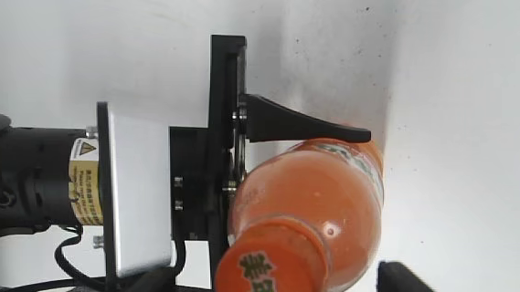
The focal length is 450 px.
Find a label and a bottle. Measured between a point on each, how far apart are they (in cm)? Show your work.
Label: pixel (83, 164), depth: about 24.7 cm
Bottle: pixel (304, 214), depth: about 14.9 cm
Offset across the image: about 11.9 cm
Depth offset = 24.7 - 14.9 = 9.8 cm
Total distance = sqrt(offset across the image^2 + depth offset^2) = sqrt(11.9^2 + 9.8^2) = 15.4 cm
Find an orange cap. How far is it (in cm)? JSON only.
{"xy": [270, 277], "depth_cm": 12.5}
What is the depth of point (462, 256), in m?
0.338
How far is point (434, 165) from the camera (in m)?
0.330
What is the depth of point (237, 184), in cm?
24.7
